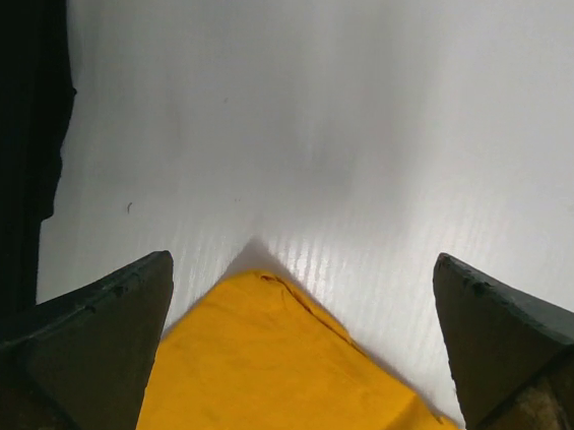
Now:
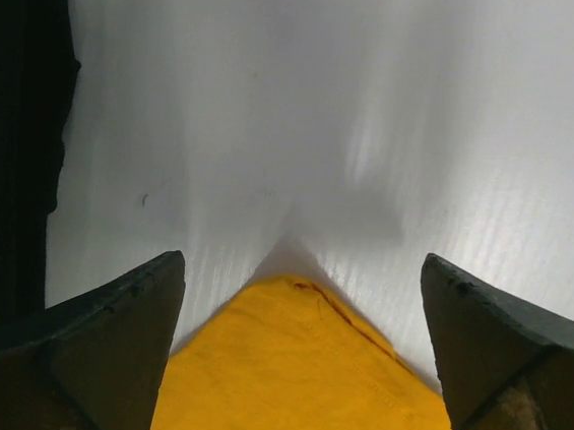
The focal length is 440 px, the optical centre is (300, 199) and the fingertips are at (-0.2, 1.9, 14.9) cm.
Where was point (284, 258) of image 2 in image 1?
[252, 256]
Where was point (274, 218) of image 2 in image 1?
[243, 221]
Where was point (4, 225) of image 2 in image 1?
[9, 228]
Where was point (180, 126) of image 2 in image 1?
[162, 143]
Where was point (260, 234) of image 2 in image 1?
[231, 235]
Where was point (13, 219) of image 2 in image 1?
[18, 222]
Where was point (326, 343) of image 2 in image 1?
[290, 331]
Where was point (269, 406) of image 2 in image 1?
[241, 391]
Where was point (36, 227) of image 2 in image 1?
[34, 231]
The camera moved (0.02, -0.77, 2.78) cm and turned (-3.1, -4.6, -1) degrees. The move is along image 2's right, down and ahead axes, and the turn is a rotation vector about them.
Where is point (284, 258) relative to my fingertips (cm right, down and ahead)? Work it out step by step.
Same point in image 1: (252, 256)
Lens distortion: small
Corrected for the turn = (252, 256) rotated by (3.1, 4.6, 1) degrees = (287, 231)
Disparity in y = 231 - 258 = -27 px
Pixels from centre = 231 - 199 = 32 px
Depth = (focal length × move down - pixels from centre × move ahead) / disparity = (440 × (-0.77) - 32 × 2.78) / (-27) = (-338.8 - 88.96) / (-27) = -427.76 / (-27) = 15.8 cm
Right of the camera = (x - centre x) × depth / focal length = (284 - 300) × 15.8 / 440 = -0.6 cm
Down from the camera = (y - centre y) × depth / focal length = (258 - 199) × 15.8 / 440 = 2.1 cm
Offset = (right, down, depth) - fingertips = (-0.6, 2.1, 15.8) - (-0.2, 1.9, 14.9) = (-0.4, 0.2, 0.9) cm
If I closed now, would that point be between the fingertips? yes
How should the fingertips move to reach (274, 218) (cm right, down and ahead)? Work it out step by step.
Same point in image 1: (243, 221)
Lens distortion: small
Corrected for the turn = (243, 221) rotated by (3.1, 4.6, 1) degrees = (279, 196)
Disparity in y = 196 - 218 = -22 px
Pixels from centre = 196 - 199 = -3 px
Depth = (focal length × move down - pixels from centre × move ahead) / disparity = (440 × (-0.77) - (-3) × 2.78) / (-22) = (-338.8 - (-8.34)) / (-22) = -330.46 / (-22) = 15.0 cm
Right of the camera = (x - centre x) × depth / focal length = (274 - 300) × 15.0 / 440 = -0.9 cm
Down from the camera = (y - centre y) × depth / focal length = (218 - 199) × 15.0 / 440 = 0.6 cm
Offset = (right, down, depth) - fingertips = (-0.9, 0.6, 15.0) - (-0.2, 1.9, 14.9) = (-0.7, -1.3, 0.1) cm
If I closed now, would that point be between the fingertips? maybe
